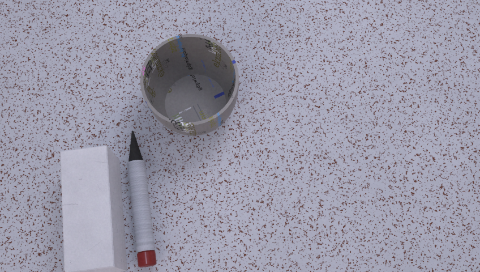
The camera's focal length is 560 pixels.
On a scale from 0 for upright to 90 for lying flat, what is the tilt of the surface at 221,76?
Approx. 18°
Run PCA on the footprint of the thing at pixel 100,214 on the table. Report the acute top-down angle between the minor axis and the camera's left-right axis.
Approx. 5°
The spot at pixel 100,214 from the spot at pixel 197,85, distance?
Approx. 14 centimeters
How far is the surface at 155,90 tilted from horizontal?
Approx. 76°
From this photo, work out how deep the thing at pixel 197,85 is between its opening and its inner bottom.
Approx. 5 centimeters
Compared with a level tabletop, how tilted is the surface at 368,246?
Approx. 0°
